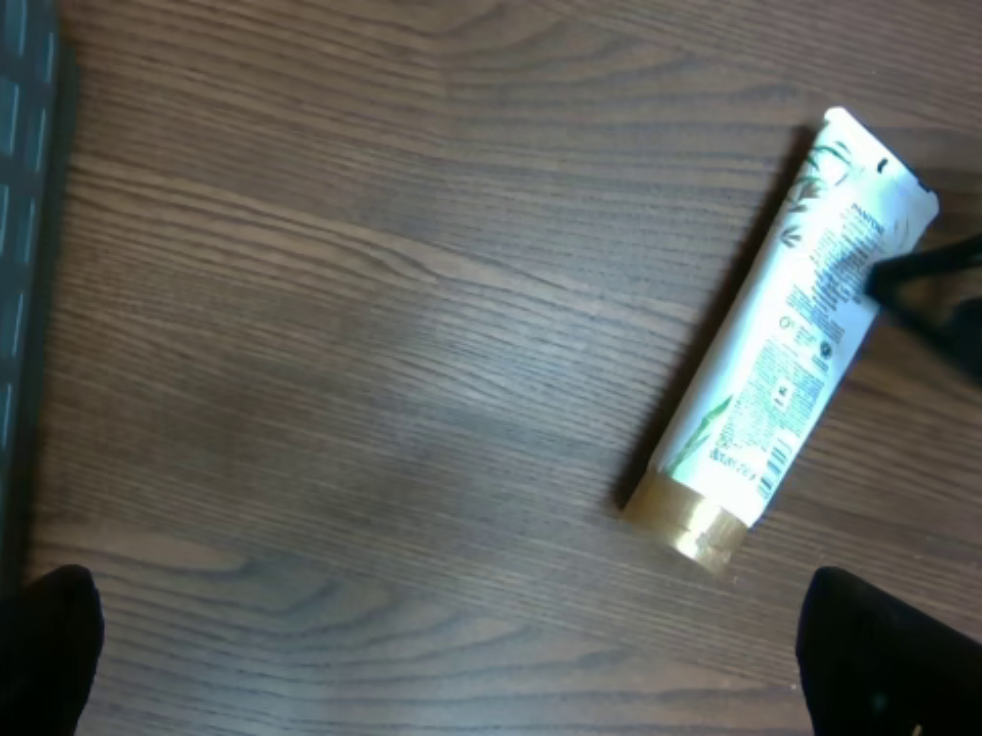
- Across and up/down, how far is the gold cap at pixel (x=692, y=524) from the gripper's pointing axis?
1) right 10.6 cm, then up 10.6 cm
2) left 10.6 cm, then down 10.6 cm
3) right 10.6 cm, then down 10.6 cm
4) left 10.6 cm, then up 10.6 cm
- 3)
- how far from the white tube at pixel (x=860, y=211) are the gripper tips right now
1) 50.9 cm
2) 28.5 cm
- 2)
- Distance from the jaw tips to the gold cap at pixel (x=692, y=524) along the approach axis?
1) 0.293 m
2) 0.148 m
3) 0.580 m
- 2)
